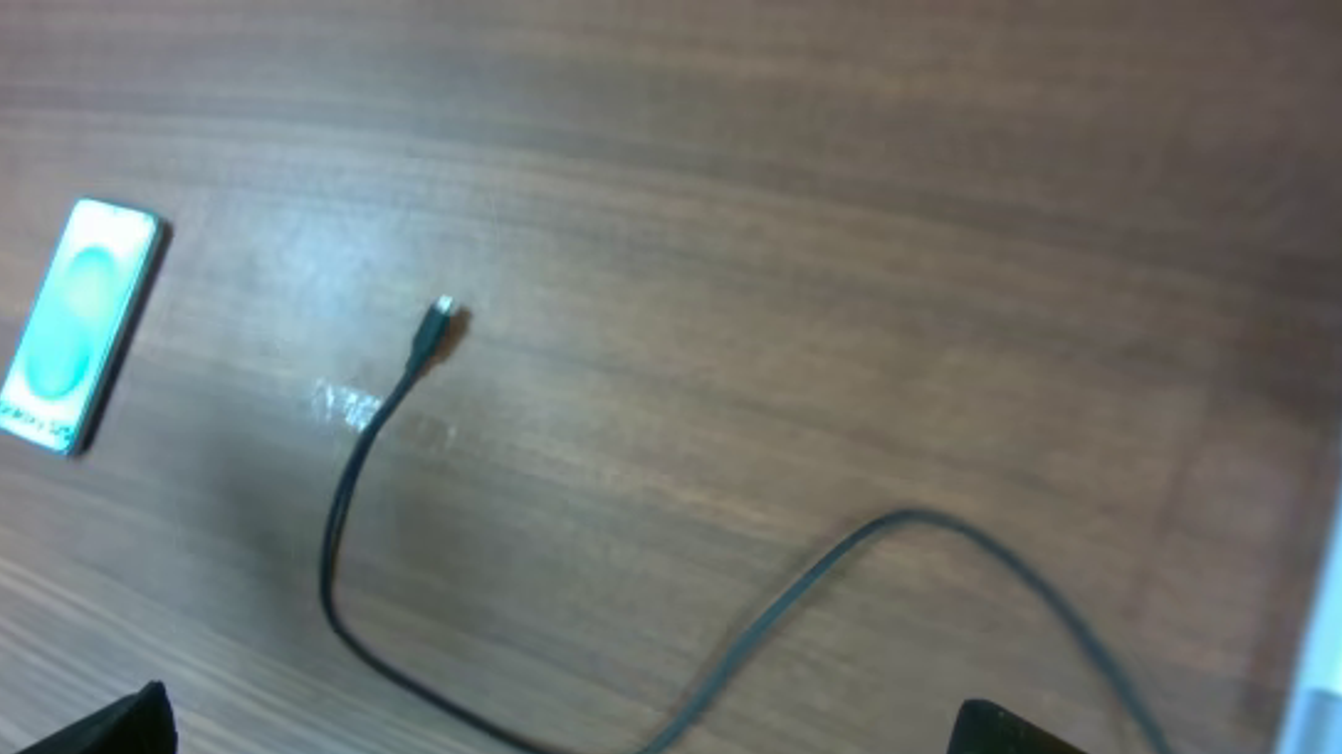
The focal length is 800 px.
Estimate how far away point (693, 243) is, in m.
0.370
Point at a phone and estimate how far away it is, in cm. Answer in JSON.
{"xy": [114, 236], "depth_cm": 46.1}
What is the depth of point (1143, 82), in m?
0.328
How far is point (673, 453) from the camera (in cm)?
35.5
